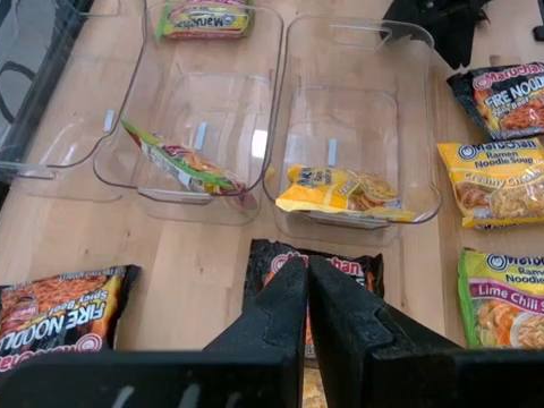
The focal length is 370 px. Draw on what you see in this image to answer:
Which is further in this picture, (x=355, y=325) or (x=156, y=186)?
(x=156, y=186)

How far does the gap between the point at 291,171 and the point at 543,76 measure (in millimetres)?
364

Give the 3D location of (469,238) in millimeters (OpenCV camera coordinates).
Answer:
(234, 41, 429)

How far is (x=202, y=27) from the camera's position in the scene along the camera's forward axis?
0.540m

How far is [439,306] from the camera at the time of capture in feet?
1.308

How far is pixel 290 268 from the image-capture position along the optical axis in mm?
90

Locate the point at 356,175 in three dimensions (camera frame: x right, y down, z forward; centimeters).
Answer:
(8.5, -2.9, 36.7)

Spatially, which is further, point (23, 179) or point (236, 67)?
point (236, 67)

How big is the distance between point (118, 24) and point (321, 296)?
632 millimetres

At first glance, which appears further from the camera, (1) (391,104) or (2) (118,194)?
(1) (391,104)

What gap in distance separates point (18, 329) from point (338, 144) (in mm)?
411

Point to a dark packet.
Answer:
(268, 265)

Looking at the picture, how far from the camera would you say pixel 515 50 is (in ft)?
1.795

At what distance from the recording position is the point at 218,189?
13.08 inches

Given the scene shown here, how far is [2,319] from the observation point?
0.370 meters

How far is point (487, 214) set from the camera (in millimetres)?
409

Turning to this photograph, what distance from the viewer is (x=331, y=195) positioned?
32.6 cm

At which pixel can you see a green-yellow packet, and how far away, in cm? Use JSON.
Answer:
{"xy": [189, 168], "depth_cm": 32.3}

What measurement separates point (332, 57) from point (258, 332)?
550 millimetres
